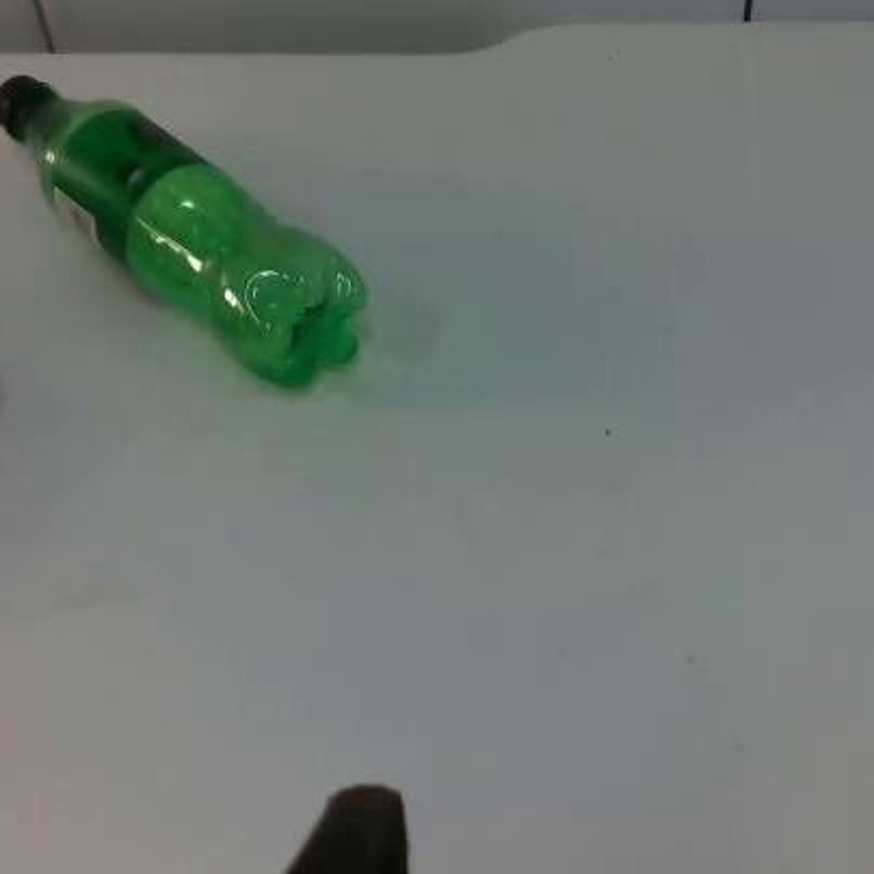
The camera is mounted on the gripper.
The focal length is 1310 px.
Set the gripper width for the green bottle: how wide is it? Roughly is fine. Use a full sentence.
The width across the green bottle works out to 6 centimetres.
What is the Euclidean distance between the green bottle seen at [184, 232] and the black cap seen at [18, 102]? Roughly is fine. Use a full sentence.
Going straight from the green bottle to the black cap covers 16 centimetres.
